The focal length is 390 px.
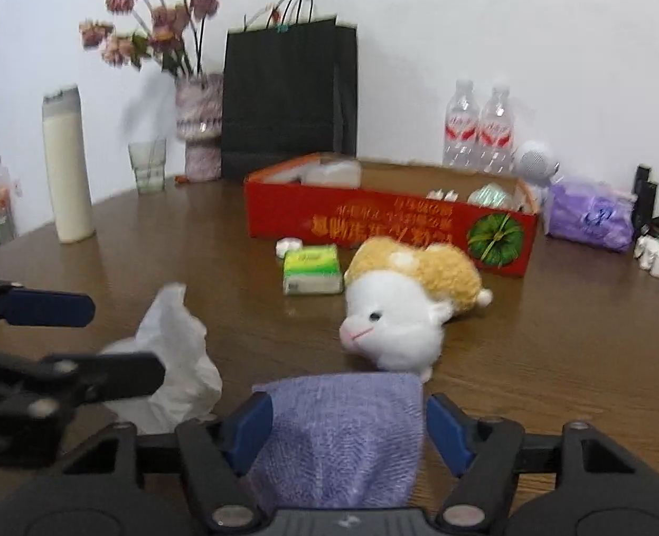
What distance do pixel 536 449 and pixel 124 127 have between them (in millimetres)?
1212

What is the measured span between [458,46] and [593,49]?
260mm

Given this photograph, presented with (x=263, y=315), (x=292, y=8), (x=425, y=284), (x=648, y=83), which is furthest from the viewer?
(x=292, y=8)

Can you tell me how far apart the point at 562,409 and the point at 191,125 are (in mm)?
804

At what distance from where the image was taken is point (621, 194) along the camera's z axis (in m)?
0.53

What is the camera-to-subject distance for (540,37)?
1.803ft

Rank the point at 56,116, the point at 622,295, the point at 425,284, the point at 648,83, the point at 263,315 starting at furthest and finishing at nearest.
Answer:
the point at 648,83 → the point at 56,116 → the point at 622,295 → the point at 263,315 → the point at 425,284

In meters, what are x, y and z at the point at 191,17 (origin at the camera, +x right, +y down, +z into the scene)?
(-0.274, -0.497, 0.624)

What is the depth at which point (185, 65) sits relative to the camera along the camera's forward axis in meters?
0.71

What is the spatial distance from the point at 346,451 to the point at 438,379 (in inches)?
5.26

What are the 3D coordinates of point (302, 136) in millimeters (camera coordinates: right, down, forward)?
(-50, -239, 683)

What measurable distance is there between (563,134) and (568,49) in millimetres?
168

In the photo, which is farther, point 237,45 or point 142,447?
point 237,45

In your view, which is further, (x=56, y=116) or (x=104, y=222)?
(x=104, y=222)

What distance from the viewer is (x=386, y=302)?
0.23m

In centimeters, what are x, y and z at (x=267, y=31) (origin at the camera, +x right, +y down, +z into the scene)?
(-12.2, -45.2, 64.4)

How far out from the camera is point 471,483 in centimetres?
6.1

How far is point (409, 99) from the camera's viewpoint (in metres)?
0.70

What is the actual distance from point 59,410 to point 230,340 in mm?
189

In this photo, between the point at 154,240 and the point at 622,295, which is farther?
the point at 154,240

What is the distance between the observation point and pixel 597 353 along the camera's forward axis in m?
0.25

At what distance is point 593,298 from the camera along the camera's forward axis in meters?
0.34

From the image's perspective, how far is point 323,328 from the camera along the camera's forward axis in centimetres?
28.7
